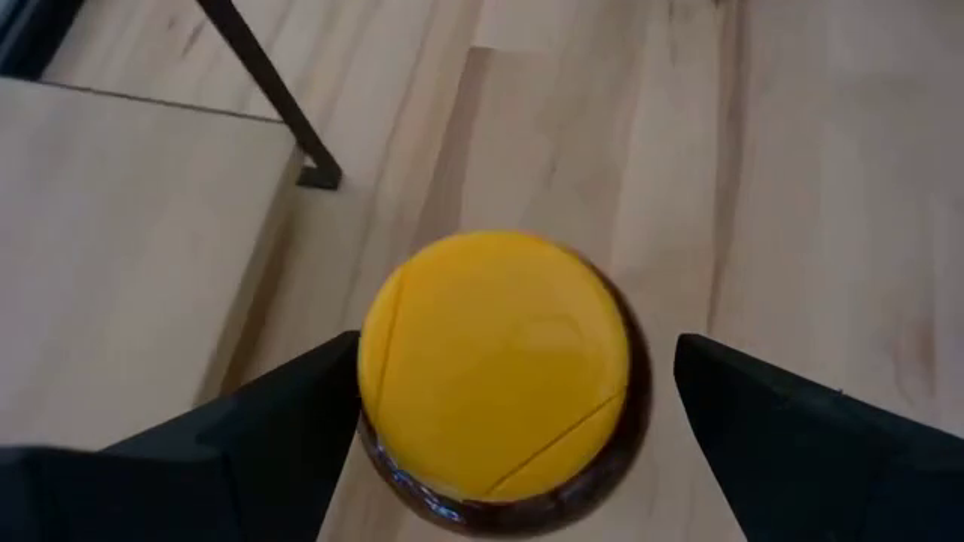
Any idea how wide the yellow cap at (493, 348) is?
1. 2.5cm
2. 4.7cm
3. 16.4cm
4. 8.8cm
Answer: 2
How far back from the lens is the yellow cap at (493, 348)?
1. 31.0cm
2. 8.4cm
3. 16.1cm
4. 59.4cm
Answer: 2
